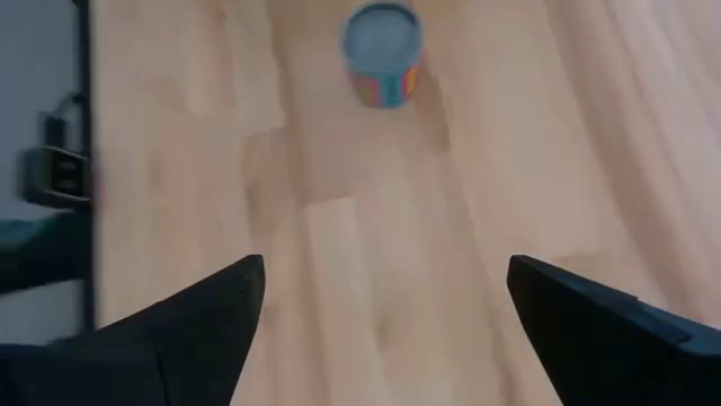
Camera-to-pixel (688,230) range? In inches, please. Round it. 11 inches.
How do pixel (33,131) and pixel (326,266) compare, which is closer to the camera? Pixel (326,266).
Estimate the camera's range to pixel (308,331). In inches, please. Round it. 12 inches.
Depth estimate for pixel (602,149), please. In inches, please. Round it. 12 inches.
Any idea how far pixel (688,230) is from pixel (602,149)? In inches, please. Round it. 3 inches.
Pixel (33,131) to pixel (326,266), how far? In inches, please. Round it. 13 inches.
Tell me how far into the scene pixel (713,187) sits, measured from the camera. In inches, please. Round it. 11 inches.
